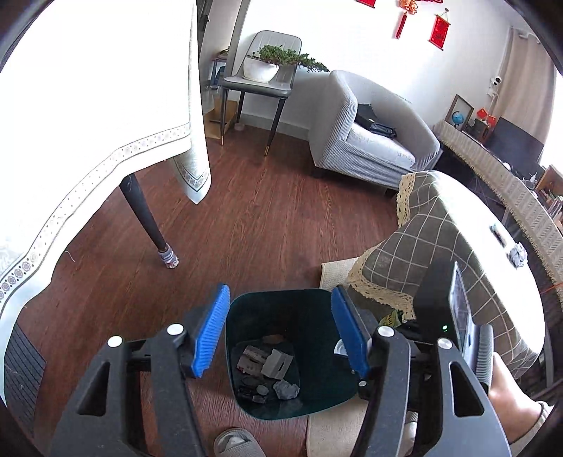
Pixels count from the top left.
Operator: What's the distance from my viewpoint to point (x=260, y=47)? In millimeters, please. Number only.
Robot: 1064
Operator: How far does point (x=383, y=209) lie from the point of view of this shot? In millimeters, please. Number only.
Robot: 1209
Operator: For point (x=305, y=257) and point (x=256, y=348), which is farther from the camera?
Robot: point (x=305, y=257)
